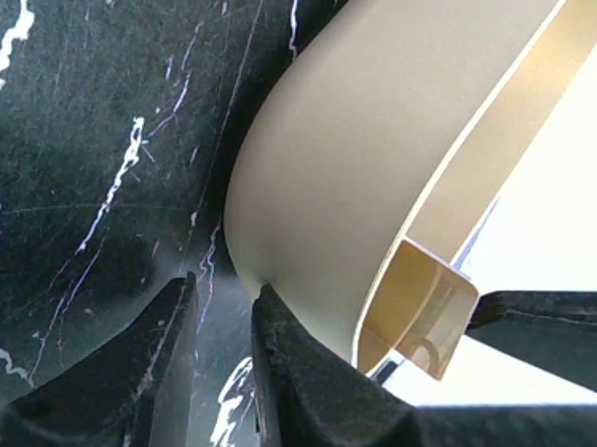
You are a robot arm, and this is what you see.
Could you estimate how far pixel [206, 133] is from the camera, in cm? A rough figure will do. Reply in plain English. About 13 cm from the camera.
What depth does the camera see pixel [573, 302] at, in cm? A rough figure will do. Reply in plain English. Roughly 15 cm from the viewpoint.
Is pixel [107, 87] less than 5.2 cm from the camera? nope
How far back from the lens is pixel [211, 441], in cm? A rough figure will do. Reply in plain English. 25 cm or so.
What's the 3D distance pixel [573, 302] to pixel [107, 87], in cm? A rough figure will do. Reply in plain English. About 11 cm.
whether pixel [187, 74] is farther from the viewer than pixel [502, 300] nope
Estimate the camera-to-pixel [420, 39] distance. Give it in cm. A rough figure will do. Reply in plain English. Pixel [420, 39] sits about 13 cm away.
